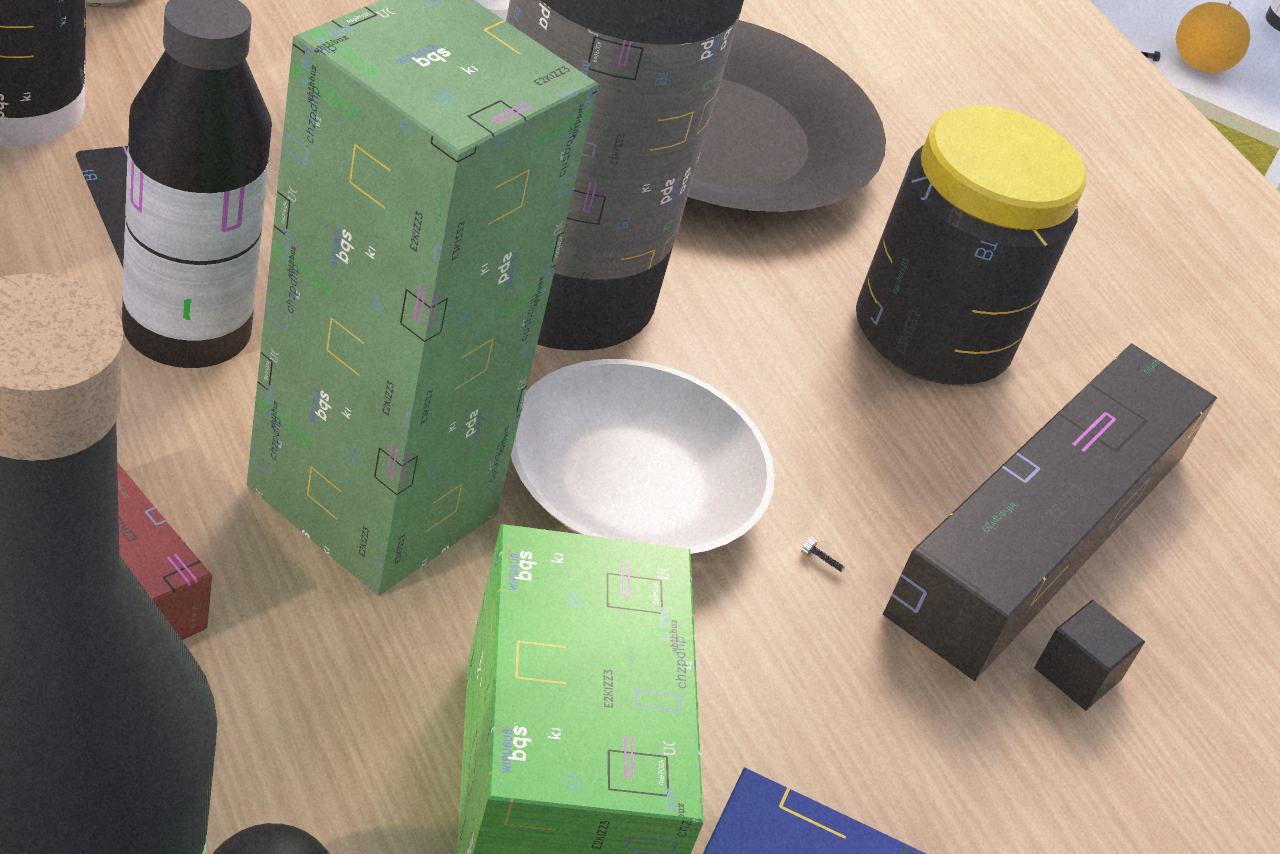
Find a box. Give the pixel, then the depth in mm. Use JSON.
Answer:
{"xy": [582, 700], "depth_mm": 592}

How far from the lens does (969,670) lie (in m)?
0.730

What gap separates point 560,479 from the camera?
0.756 metres

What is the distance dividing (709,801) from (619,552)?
97 mm

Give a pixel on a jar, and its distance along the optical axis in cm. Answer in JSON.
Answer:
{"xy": [971, 244], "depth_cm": 79.5}

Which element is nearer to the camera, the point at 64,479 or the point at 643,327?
the point at 64,479

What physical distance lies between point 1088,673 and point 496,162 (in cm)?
30.7

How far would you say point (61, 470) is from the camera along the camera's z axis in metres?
0.342

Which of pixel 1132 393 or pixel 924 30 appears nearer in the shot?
pixel 1132 393

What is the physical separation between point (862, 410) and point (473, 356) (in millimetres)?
238

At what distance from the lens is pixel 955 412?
0.842 m

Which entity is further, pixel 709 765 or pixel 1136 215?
pixel 1136 215

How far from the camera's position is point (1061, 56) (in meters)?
1.080

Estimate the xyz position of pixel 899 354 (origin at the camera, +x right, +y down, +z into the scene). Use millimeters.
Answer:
(113, -32, 843)

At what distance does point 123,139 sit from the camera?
854 mm

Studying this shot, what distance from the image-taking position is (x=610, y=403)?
2.583 feet

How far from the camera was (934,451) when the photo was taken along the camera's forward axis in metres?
0.821

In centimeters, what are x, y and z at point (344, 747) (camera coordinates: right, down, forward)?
(-10.0, 10.8, 65.1)

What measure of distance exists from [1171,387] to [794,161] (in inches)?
8.84
